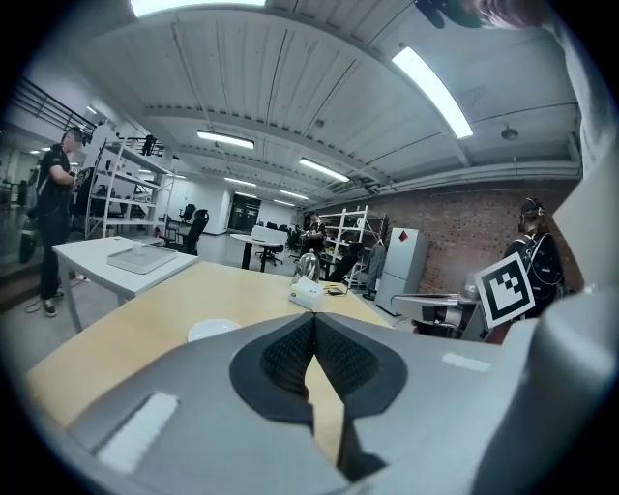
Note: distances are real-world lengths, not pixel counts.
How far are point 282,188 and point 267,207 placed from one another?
2.993ft

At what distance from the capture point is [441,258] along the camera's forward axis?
2.04 m

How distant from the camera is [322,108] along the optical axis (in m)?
1.66

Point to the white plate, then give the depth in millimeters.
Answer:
(214, 328), 333 millimeters

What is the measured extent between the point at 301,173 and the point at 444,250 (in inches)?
165.28

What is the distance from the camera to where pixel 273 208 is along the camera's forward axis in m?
5.27

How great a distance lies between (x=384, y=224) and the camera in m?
3.34

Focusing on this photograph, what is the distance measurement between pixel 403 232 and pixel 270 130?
9.762 ft

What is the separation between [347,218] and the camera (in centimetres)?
444.2

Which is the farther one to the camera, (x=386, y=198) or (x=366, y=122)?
(x=386, y=198)

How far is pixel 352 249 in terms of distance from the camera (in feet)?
5.12

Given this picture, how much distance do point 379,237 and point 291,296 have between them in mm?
3221

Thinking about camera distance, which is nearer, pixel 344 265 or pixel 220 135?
pixel 344 265

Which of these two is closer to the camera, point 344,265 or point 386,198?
point 344,265

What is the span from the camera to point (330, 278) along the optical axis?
1.61 meters

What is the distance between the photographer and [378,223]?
3544mm

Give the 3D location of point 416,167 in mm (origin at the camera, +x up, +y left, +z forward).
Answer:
(1559, -2137, 2407)

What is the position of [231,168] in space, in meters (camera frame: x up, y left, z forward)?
(2.610, 2.758, 4.366)
